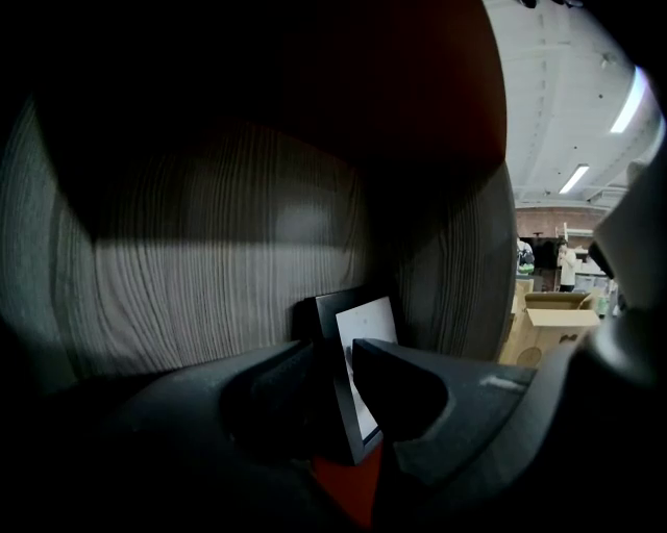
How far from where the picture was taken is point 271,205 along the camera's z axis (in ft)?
0.300

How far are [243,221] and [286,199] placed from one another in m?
0.032

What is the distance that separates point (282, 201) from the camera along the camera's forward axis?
96mm

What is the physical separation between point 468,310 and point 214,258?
0.193 m

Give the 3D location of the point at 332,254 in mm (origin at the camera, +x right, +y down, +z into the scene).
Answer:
(-1, -8, 126)

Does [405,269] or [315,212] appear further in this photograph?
[405,269]

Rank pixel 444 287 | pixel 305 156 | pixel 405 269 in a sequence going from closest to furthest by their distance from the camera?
pixel 305 156
pixel 444 287
pixel 405 269

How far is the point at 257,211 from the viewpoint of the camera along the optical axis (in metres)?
0.086

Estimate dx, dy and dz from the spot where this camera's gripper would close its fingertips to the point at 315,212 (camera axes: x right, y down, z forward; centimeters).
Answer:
(-2.2, -9.2, 0.3)

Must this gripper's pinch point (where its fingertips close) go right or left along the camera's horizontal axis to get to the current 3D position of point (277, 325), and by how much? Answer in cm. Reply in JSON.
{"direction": "left", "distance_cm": 4.4}

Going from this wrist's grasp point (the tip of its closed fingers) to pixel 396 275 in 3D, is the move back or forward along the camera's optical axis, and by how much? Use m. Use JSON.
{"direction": "forward", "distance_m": 0.056}

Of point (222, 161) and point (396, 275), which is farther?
point (396, 275)

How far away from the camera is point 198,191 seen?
0.211ft

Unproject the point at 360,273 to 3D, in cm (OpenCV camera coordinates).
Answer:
(2.5, 0.9, 14.6)

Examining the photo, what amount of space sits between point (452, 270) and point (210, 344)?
0.618ft

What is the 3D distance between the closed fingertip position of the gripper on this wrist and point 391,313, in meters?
0.061

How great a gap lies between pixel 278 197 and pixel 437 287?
155 mm

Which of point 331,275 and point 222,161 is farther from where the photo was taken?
point 331,275

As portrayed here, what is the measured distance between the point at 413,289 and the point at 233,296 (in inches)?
6.17

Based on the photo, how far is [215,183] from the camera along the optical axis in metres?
0.070

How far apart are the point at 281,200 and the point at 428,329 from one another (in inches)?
6.87

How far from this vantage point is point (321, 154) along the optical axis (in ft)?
0.386

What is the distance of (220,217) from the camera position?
0.238ft

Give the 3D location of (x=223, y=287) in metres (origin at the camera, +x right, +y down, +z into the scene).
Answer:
(-0.059, 0.013, 0.074)

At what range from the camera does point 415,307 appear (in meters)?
0.150

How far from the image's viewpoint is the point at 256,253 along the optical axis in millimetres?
86

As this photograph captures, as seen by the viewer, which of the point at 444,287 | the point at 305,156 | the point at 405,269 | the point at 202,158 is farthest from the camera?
the point at 405,269
